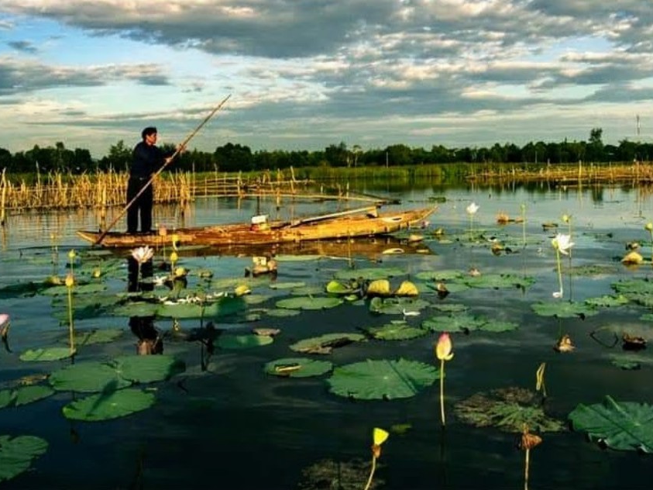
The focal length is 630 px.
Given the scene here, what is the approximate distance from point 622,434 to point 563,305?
2.94m

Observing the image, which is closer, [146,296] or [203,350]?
[203,350]

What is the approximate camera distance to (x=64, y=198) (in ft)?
90.3

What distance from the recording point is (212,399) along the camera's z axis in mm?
3905

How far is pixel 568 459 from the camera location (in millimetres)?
2991

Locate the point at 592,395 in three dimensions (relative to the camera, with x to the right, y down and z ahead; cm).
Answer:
(161, 91, 381)

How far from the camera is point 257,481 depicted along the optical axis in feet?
9.43

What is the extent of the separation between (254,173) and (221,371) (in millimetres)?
56609

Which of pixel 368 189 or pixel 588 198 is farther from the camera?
pixel 368 189

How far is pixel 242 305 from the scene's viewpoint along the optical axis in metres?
6.23

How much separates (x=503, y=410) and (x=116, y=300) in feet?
14.7

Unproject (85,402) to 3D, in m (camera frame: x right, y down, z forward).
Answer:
(-1.41, 0.92, 3.68)

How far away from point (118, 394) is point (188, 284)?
3969mm

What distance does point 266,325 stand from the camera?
5.72 m

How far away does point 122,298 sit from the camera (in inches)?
268

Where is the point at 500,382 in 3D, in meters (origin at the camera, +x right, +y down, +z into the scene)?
(1.13, 0.89, 4.09)

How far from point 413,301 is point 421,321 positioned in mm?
672

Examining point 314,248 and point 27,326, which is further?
point 314,248

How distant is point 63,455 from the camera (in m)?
3.14

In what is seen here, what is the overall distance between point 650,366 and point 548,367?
0.70 m

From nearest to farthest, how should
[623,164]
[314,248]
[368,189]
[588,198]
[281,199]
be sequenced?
[314,248], [588,198], [281,199], [368,189], [623,164]

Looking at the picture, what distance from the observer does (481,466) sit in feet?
9.69

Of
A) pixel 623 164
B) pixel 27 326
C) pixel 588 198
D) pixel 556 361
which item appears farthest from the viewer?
pixel 623 164
